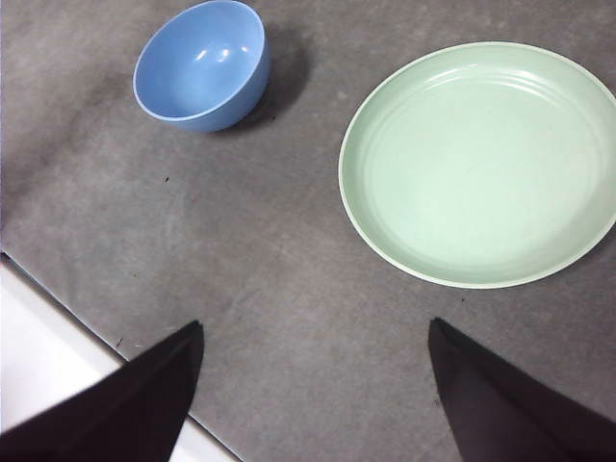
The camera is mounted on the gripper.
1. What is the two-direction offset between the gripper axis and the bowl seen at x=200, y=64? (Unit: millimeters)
The gripper should go 119 millimeters left and 68 millimeters up.
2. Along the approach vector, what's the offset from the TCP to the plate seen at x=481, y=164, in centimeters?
About 22.9 centimeters.
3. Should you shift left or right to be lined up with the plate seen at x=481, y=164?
For the plate seen at x=481, y=164, it's right.
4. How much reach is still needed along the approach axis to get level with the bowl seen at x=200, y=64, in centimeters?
About 37.7 centimeters, forward only.
